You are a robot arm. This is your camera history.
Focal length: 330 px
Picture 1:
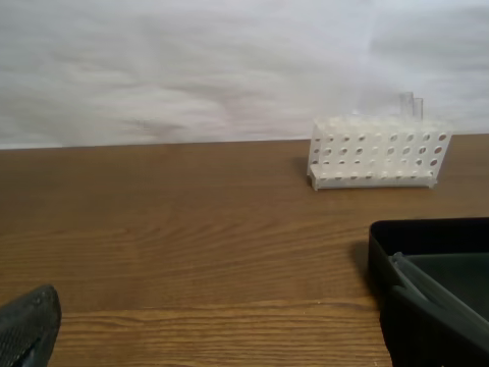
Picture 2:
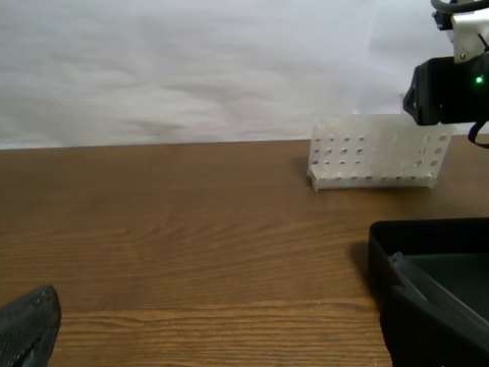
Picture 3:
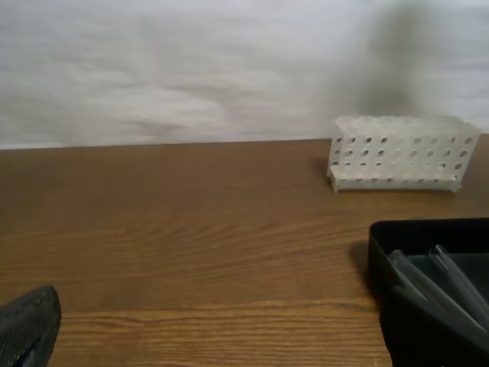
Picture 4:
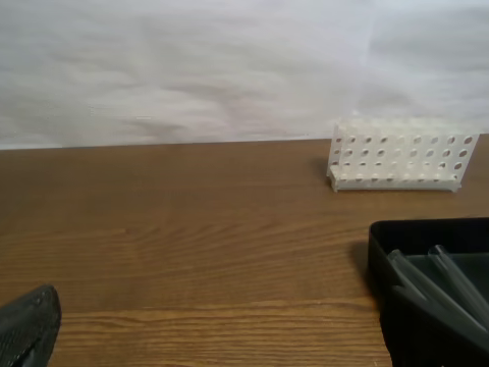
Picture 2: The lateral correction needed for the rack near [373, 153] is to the right.
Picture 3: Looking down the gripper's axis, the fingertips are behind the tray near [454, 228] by 9.3 in.
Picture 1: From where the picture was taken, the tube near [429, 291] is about 12.4 in away.
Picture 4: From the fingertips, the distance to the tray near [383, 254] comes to 10.6 in.
